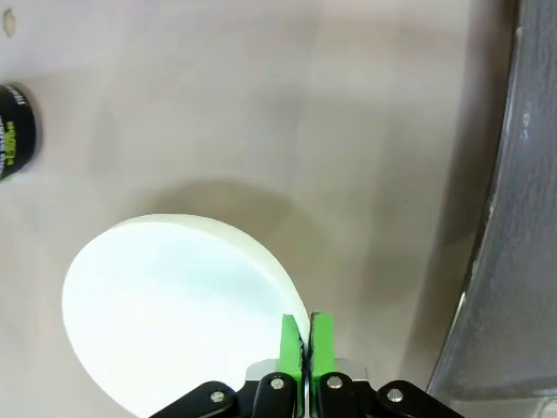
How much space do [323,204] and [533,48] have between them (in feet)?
0.379

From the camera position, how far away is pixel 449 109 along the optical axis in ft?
0.483

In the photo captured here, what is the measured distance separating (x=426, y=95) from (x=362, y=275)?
0.286 ft

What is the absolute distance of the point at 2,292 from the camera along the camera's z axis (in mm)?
215

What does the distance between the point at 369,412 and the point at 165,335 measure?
0.102 metres

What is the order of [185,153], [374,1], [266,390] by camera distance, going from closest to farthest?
[266,390] < [374,1] < [185,153]

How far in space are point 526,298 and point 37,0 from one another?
0.950 feet

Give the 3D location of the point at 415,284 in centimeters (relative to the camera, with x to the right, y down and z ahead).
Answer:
(6.6, 3.6, 17.7)

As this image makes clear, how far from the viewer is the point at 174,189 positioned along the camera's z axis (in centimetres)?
17.4

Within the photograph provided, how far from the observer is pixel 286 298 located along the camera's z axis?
140 mm

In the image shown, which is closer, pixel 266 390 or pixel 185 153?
pixel 266 390

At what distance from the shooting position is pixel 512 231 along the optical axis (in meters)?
0.157

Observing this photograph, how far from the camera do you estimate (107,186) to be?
0.583 feet

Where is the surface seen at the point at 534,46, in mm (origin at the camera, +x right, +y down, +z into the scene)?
(105, -70, 128)

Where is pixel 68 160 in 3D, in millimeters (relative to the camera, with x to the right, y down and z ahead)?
(-106, -25, 175)

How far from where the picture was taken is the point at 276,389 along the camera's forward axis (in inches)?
3.75

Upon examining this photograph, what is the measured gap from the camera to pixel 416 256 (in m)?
0.172

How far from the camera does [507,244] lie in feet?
0.523

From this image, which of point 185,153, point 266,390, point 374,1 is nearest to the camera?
point 266,390

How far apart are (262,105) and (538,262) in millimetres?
151

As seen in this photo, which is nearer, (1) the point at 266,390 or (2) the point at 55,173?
(1) the point at 266,390

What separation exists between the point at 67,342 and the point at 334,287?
179mm

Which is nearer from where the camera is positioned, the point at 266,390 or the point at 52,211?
the point at 266,390
